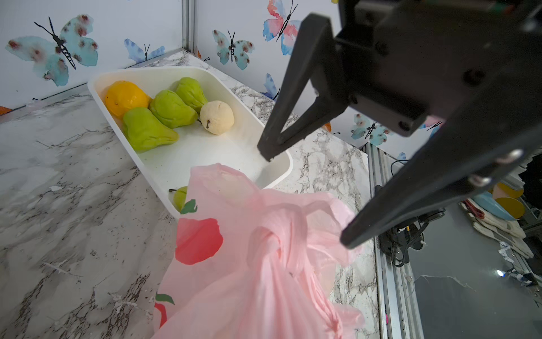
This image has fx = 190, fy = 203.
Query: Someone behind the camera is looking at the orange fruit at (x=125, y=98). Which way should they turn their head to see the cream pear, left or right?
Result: right
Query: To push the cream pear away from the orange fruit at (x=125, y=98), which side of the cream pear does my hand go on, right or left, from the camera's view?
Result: left
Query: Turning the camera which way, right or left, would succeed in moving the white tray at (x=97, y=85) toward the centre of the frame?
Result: left
